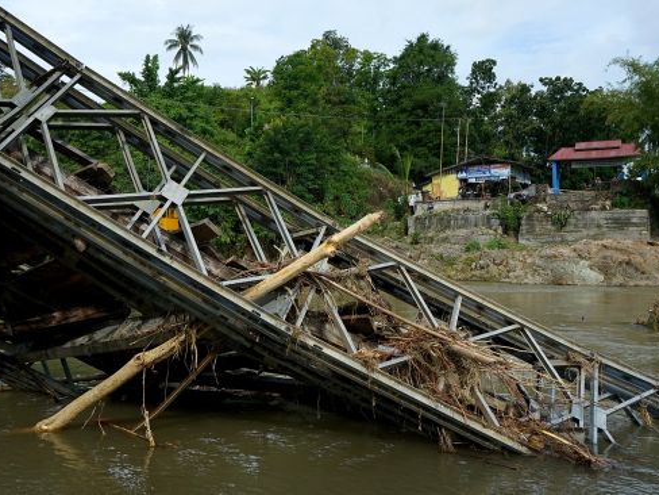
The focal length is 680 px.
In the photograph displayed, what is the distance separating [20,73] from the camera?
6.76 metres

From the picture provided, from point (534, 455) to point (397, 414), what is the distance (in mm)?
1459

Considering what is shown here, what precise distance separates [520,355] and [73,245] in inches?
212

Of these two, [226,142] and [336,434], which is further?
[226,142]

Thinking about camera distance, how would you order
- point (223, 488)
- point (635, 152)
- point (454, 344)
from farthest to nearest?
point (635, 152) > point (454, 344) > point (223, 488)

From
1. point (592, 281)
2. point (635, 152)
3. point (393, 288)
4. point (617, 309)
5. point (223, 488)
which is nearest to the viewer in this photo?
point (223, 488)

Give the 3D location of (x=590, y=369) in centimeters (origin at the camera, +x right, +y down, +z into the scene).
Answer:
(301, 141, 792)

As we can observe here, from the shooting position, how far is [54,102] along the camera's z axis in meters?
6.70

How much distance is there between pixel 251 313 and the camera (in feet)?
21.2

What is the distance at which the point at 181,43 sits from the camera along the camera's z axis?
7440 cm

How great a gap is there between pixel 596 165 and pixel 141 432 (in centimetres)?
5467

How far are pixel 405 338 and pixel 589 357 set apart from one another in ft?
7.71

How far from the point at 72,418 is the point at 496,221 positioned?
41.0m

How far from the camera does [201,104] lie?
4317 centimetres

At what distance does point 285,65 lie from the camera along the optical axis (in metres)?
63.1

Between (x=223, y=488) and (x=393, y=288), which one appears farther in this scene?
(x=393, y=288)

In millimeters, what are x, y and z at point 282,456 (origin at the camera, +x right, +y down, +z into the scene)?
(-466, 2086, 6821)

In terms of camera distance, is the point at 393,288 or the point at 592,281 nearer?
the point at 393,288

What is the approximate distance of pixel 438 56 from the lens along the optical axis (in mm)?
70662

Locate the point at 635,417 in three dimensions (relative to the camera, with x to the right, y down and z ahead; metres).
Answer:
(3.80, 2.11, 8.57)

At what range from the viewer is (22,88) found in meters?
6.65

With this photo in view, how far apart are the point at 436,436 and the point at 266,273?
2.55 meters

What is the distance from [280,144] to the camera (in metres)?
43.3
